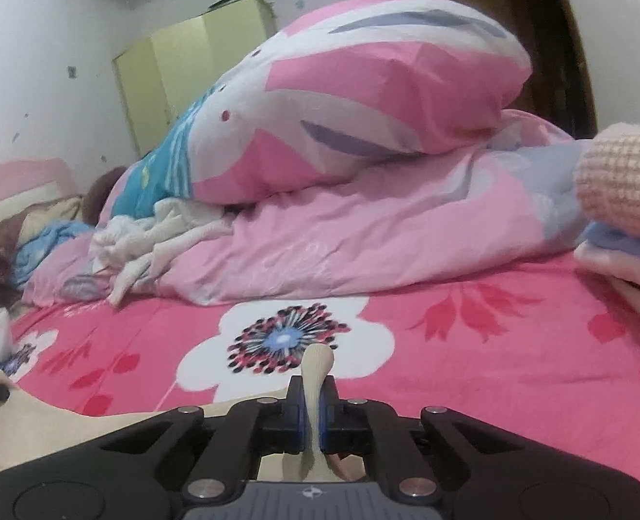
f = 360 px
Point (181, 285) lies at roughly 0.545 meters from the camera.
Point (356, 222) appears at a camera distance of 0.507 meters.
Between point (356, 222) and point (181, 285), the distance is 0.287 meters.
